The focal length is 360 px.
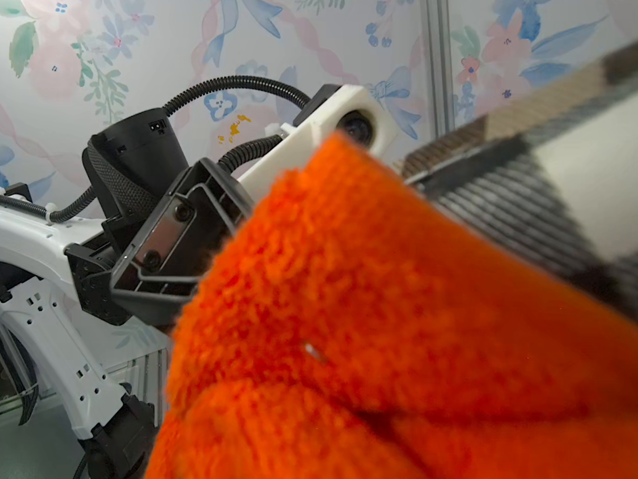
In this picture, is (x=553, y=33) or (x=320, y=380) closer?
(x=320, y=380)

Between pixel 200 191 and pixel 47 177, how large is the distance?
628mm

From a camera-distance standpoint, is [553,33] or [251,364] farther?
[553,33]

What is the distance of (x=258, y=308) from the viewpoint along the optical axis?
6.1 cm

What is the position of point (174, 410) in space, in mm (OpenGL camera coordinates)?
(-29, -32, -67)

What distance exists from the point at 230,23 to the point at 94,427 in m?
0.633

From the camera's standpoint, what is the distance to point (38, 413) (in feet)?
2.038

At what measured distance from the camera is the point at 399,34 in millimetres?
772

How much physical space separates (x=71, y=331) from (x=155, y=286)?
38.6 cm

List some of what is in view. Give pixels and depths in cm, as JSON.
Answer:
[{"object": "case", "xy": [631, 189], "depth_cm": 5.9}, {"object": "cloth", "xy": [410, 370], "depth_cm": 5.8}]

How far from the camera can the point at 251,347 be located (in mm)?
63

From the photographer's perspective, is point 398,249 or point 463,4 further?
point 463,4

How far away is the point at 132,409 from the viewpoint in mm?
441

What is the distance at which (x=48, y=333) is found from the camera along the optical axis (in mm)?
375

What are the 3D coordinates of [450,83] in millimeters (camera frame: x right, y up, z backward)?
(265, 309, -820)

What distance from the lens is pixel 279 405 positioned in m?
0.060

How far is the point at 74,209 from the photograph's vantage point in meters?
0.277

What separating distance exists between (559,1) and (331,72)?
349 mm
